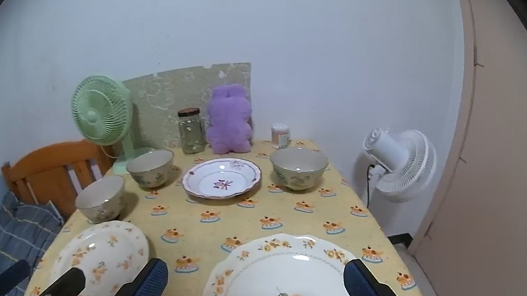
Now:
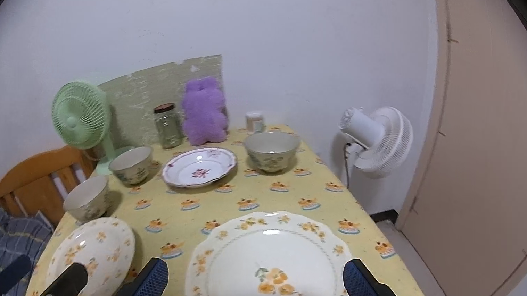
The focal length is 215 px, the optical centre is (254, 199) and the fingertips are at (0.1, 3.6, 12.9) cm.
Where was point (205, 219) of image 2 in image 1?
[225, 234]
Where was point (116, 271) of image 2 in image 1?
[127, 279]
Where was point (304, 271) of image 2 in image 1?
out of view
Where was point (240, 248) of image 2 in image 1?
[262, 270]
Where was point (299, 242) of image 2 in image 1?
[324, 269]
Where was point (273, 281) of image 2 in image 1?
out of view
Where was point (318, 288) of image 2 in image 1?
out of view
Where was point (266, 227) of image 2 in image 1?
[290, 250]
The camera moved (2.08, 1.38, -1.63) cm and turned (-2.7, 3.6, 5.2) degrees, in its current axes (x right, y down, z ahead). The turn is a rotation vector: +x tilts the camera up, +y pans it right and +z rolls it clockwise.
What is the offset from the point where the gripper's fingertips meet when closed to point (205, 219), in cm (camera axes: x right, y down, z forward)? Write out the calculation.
Same point in image 1: (225, 234)
Lens distortion: small
With the camera's turn undone = (225, 234) rotated by (2.7, -3.6, -5.2) degrees = (214, 227)
Shift in x = 214 - 205 = 9 px, too small to triangulate
Depth ≈ 37.9 cm
Right of the camera ≈ -8.9 cm
Down from the camera ≈ 3.6 cm
Offset = (right, down, depth) - fingertips = (-8.9, 3.6, 37.9) - (0.1, 3.6, 12.9) = (-9.0, 0.0, 25.0) cm
Would the fingertips close on that exact spot? no
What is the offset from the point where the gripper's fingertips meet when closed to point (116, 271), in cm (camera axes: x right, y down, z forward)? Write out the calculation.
Same point in image 1: (127, 279)
Lens distortion: too large to triangulate
Depth ≈ 25.2 cm
Right of the camera ≈ -20.1 cm
Down from the camera ≈ 10.4 cm
Offset = (right, down, depth) - fingertips = (-20.1, 10.4, 25.2) - (0.1, 3.6, 12.9) = (-20.2, 6.8, 12.3) cm
Would the fingertips close on that exact spot? no
